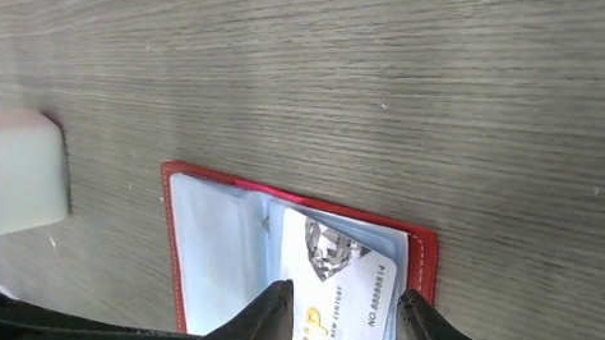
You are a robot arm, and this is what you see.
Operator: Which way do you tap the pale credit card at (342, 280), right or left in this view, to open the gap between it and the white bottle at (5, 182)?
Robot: Right
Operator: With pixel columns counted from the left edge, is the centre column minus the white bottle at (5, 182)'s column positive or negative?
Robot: Positive
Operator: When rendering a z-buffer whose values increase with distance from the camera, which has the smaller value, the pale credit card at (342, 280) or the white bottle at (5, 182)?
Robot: The pale credit card
